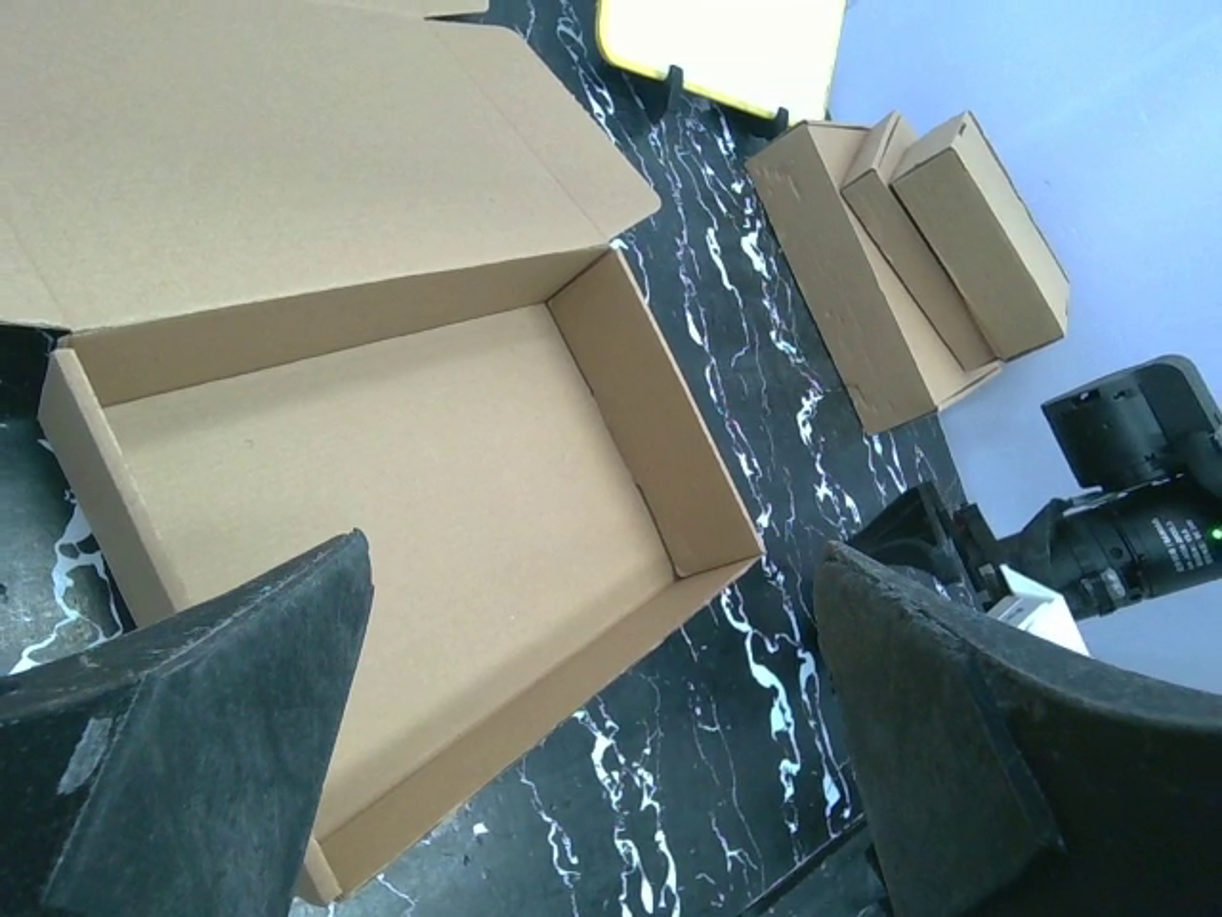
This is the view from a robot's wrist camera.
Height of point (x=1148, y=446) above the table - 21.1 centimetres
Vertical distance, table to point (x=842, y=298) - 3.0 centimetres
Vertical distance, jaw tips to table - 18.8 centimetres
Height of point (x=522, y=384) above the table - 0.0 centimetres
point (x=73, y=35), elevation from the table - 3.0 centimetres
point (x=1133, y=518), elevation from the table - 19.4 centimetres
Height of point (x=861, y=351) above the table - 2.6 centimetres
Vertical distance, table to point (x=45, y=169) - 4.4 centimetres
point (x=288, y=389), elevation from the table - 0.0 centimetres
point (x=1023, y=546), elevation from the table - 15.0 centimetres
